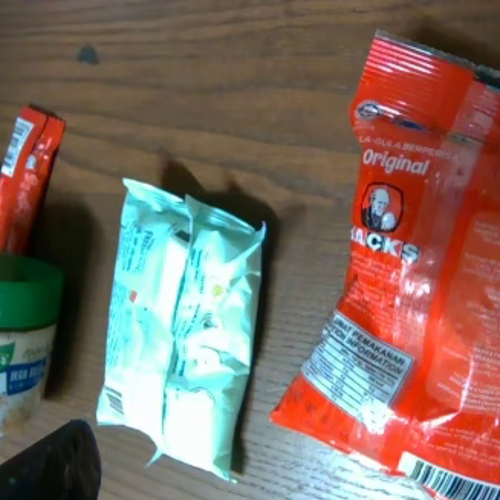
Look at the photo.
[request] How long do you think the pale green packet located at x=188, y=254 is? Use inches. No need to be exact. Just the number.
[reply] 5
